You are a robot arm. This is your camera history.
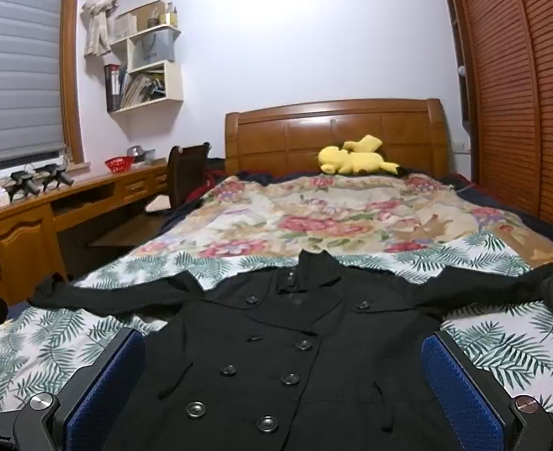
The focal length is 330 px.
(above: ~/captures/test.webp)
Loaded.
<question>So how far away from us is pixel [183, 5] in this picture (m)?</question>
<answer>From the lens, pixel [183, 5] is about 2.11 m away.</answer>
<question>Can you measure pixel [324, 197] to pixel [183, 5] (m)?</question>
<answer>The real-world distance between pixel [324, 197] and pixel [183, 5] is approximately 1.90 m.</answer>
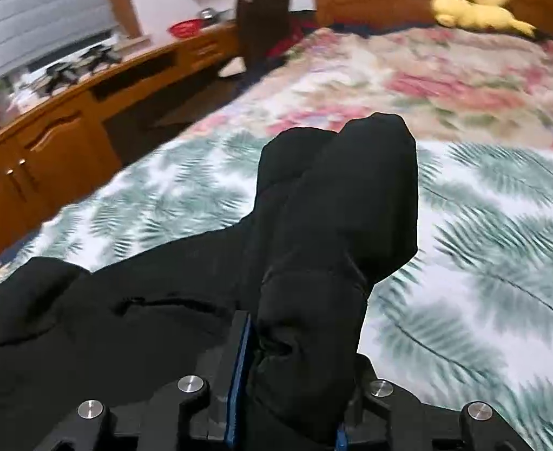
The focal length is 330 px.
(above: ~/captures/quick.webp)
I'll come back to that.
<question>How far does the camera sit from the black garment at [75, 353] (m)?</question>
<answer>In this image, the depth of the black garment at [75, 353] is roughly 0.14 m.</answer>
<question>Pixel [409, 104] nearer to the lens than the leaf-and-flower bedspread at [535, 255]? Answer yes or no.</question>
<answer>no</answer>
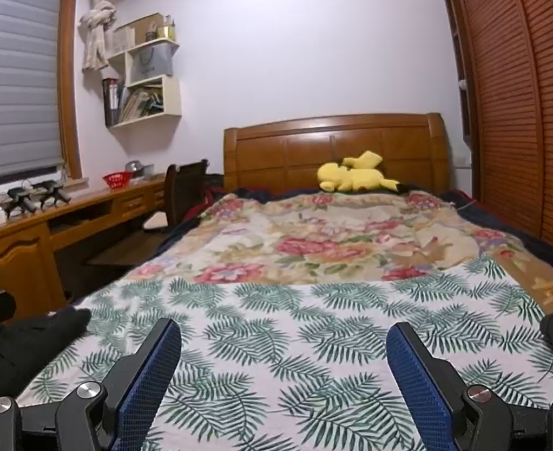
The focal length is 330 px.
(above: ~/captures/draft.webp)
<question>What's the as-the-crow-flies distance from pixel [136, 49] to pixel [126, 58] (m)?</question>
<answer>The vector from pixel [136, 49] to pixel [126, 58] has a length of 0.10 m.</answer>
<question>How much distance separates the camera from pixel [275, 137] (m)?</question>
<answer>From the look of it, pixel [275, 137] is 2.18 m from the camera.</answer>
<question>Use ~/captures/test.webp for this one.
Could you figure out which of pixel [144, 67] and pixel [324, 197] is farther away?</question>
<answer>Of pixel [144, 67] and pixel [324, 197], the one sitting further away is pixel [144, 67].</answer>
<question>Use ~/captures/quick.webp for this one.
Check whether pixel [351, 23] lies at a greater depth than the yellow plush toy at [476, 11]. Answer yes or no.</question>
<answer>yes</answer>
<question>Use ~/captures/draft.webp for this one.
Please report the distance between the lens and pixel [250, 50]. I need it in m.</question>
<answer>The range from the camera to pixel [250, 50] is 2.13 m.</answer>
